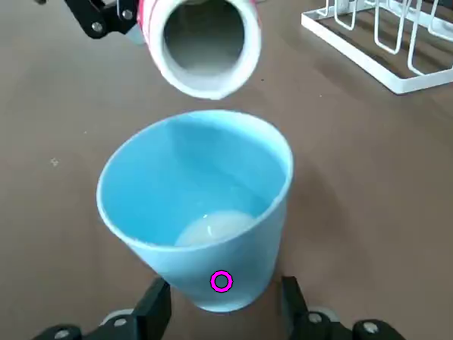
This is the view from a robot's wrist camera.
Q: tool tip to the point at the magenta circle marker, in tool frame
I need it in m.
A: 0.000 m left / 0.021 m up / 0.040 m back.
